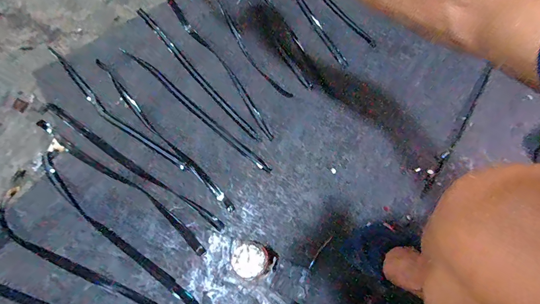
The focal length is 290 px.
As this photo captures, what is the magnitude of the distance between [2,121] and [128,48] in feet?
1.05

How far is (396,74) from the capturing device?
0.65 metres

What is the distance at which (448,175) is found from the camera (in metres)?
0.60

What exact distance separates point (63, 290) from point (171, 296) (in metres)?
0.20

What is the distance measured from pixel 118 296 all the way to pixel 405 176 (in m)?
0.61

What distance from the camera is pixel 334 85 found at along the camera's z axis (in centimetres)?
66.5

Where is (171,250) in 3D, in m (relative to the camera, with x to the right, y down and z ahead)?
(-0.189, 0.189, 0.566)

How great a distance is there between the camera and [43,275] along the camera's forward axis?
0.55 m

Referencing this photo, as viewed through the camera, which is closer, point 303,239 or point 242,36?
point 303,239

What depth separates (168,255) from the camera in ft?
1.85

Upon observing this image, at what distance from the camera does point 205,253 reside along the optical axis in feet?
1.84

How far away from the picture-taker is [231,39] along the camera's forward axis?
2.265 feet

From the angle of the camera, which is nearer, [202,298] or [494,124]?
[202,298]

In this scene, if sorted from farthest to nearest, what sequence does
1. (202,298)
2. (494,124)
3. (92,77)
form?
(92,77) > (494,124) > (202,298)

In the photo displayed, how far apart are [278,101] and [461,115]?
1.312 feet

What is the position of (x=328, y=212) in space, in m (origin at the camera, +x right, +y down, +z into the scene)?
(0.123, 0.125, 0.597)

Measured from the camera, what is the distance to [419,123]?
25.04 inches

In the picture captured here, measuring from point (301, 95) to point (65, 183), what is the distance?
0.52m

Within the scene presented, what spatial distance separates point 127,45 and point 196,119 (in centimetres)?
27.0

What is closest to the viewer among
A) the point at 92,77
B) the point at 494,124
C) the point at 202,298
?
the point at 202,298

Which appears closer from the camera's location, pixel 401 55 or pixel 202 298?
pixel 202 298

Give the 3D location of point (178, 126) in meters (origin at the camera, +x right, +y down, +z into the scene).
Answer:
(-0.201, -0.057, 0.643)

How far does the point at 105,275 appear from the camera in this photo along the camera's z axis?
55.6 cm
